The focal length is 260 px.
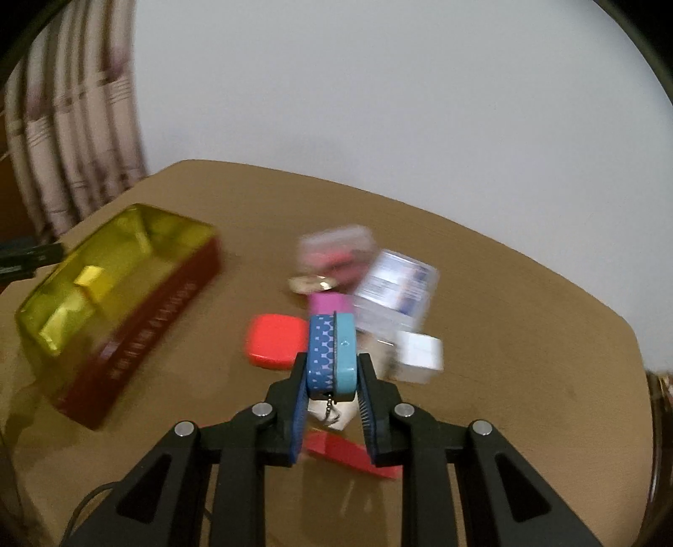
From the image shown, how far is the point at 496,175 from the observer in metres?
0.31

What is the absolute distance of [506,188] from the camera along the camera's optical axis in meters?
0.32

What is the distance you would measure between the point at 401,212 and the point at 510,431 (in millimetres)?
365

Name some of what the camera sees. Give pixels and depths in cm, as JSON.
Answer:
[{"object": "table", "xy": [525, 320], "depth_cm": 27.4}]

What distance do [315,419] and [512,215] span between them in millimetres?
403

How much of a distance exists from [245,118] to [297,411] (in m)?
0.56

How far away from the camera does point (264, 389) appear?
202 mm

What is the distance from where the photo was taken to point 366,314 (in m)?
0.23

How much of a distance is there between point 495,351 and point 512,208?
0.790ft

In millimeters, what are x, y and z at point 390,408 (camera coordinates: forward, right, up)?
(79, 18, -41)

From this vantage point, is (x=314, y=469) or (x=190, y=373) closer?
(x=314, y=469)

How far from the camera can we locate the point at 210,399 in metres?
0.19

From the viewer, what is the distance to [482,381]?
0.22 meters

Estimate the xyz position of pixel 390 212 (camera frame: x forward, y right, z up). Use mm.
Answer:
(418, 92, 122)

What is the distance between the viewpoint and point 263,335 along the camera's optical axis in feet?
0.71

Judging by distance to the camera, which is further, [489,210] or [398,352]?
[489,210]

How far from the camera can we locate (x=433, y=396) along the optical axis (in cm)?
20.6

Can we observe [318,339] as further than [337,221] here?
No
